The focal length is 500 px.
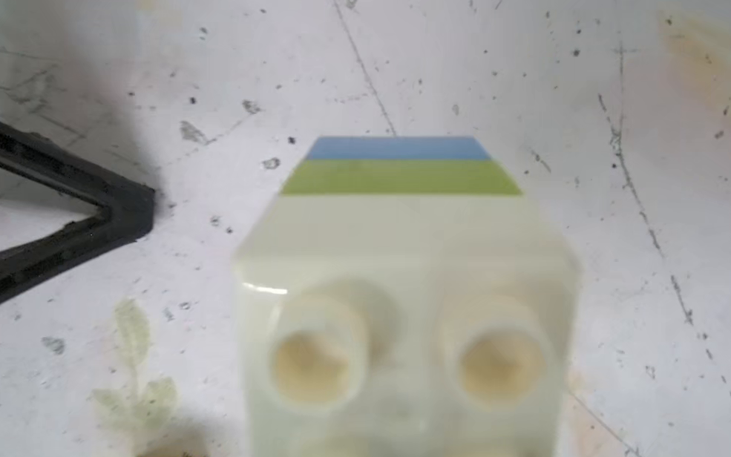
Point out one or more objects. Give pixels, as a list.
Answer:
- green brick [401, 180]
- white brick [405, 274]

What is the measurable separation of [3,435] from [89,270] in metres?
0.079

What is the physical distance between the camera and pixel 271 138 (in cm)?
19.1

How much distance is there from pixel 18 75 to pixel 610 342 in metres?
0.247

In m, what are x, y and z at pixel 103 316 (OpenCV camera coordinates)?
(-0.105, 0.033, 0.206)

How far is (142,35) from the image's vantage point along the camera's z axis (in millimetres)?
189

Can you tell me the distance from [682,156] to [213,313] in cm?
19.0

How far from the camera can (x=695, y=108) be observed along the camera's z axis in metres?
0.181

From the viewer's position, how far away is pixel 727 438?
0.652ft

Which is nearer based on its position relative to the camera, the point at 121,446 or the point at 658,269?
the point at 658,269

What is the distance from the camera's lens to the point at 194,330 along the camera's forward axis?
8.05 inches

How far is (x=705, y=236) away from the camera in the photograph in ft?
0.614

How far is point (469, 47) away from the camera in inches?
7.18

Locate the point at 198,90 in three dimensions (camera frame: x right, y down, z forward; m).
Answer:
(-0.062, -0.048, 0.190)

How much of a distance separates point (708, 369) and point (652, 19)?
0.426ft

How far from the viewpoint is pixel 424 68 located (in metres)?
0.184

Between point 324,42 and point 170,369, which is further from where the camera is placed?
point 170,369
